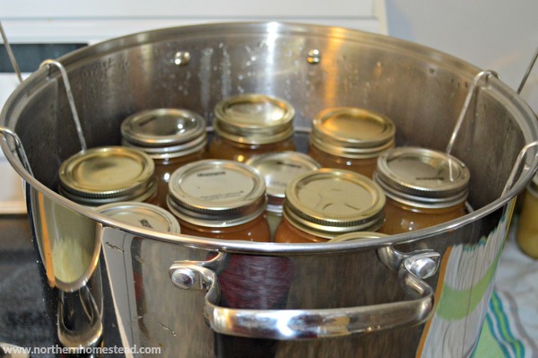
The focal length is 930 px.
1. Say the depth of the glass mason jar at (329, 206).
Approximately 26.1 inches.
